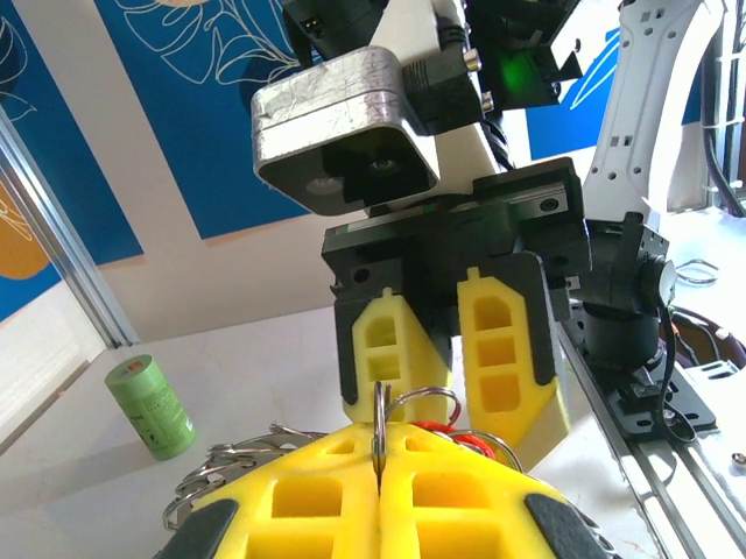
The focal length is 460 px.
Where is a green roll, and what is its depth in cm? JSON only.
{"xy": [138, 384], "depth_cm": 45.1}
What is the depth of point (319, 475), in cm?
7.2
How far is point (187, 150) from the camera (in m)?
0.705
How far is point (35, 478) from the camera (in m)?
0.524
